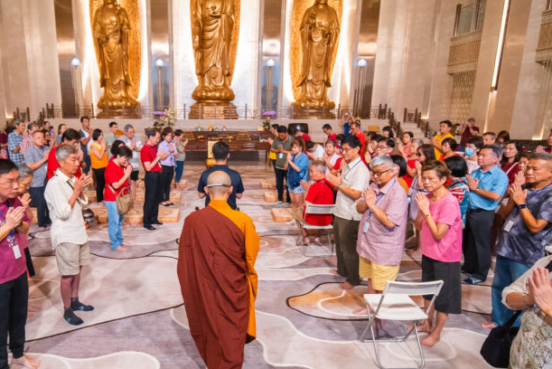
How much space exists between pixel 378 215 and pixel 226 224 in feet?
5.82

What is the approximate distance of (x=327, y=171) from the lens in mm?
5288

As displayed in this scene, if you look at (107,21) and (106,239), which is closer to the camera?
(106,239)

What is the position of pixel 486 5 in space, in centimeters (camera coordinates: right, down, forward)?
(654, -568, 1330)

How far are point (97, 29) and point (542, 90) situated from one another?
15699 mm

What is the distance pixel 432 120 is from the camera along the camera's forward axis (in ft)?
53.5

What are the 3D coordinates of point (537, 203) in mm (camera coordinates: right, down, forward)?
(2100, 155, 3468)

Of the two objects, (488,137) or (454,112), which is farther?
(454,112)

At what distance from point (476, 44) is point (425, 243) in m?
13.2

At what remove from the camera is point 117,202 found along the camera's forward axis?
17.1ft

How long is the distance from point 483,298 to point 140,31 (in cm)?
1556

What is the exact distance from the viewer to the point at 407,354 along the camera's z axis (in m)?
3.53

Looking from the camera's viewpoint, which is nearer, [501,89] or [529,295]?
[529,295]

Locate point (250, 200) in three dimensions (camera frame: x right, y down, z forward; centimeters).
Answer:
(-64, 36, 865)

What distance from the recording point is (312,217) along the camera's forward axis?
18.1 feet

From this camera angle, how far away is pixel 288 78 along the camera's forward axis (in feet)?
55.2

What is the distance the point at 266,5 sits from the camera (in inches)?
613

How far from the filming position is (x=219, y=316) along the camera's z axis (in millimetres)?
2439

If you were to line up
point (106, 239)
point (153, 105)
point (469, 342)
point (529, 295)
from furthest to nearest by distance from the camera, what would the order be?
point (153, 105) → point (106, 239) → point (469, 342) → point (529, 295)

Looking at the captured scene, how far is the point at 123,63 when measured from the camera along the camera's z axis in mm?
15269

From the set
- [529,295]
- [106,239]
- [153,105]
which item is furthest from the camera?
[153,105]

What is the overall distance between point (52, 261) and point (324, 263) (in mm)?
3736

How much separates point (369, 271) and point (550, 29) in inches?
439
